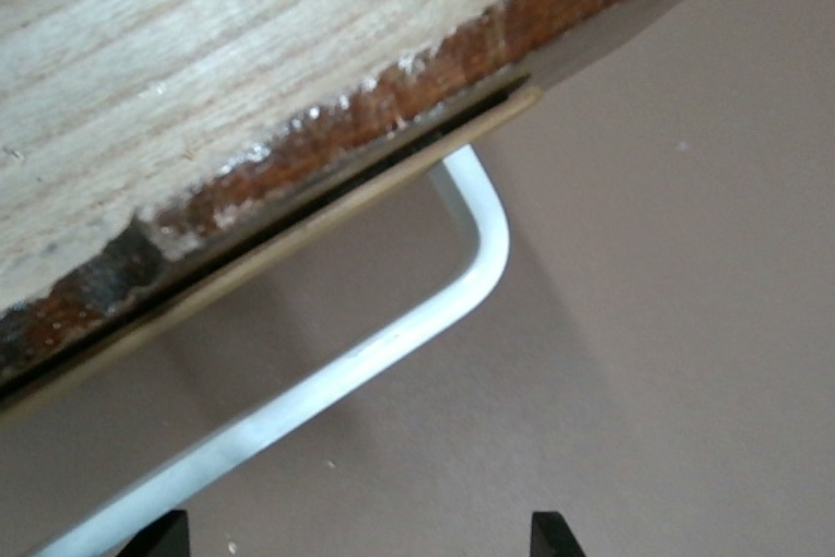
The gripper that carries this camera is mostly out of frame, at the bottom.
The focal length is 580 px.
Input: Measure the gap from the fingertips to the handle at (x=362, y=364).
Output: Approximately 60 mm.
